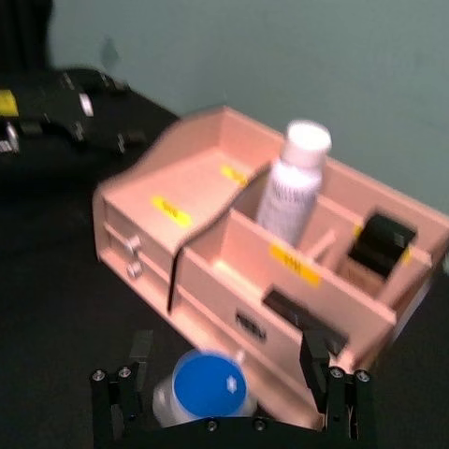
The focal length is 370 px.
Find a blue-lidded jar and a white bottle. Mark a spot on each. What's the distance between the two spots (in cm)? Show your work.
Blue-lidded jar: pixel (200, 387), depth ≈ 25.7 cm
White bottle: pixel (294, 185), depth ≈ 29.0 cm
Difference across the image ≈ 16.2 cm
Depth difference = 29.0 - 25.7 = 3.3 cm
Straight-line distance = sqrt(difference across the image^2 + depth difference^2) = sqrt(16.2^2 + 3.3^2) = 16.5 cm
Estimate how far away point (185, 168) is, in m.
0.42
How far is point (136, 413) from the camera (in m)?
0.12
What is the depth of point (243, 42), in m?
0.57
